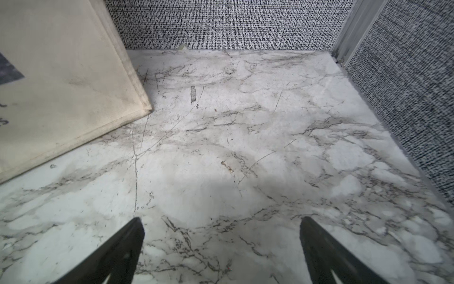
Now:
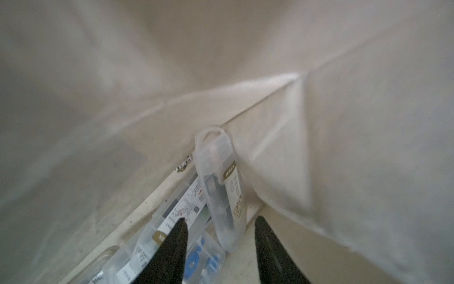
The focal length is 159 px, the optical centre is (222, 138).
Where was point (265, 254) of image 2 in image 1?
on the gripper
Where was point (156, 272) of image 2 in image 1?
on the gripper
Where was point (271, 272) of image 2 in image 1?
on the gripper
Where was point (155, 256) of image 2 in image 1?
on the gripper
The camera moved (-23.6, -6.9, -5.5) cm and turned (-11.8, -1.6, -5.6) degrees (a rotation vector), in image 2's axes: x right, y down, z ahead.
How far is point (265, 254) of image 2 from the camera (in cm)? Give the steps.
Match in image 1: it moves with the camera, so can't triangulate
Estimated depth: about 7.6 cm
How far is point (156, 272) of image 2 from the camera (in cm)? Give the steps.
Match in image 1: it moves with the camera, so can't triangulate
Estimated depth: about 5.9 cm
